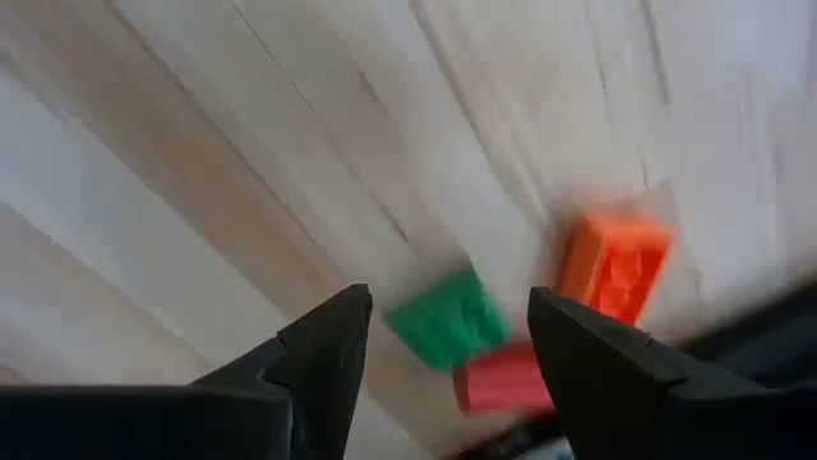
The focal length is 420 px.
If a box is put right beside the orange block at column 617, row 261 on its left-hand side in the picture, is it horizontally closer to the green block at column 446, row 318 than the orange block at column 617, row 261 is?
yes
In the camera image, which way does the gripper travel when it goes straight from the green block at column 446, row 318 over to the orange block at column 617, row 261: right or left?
right
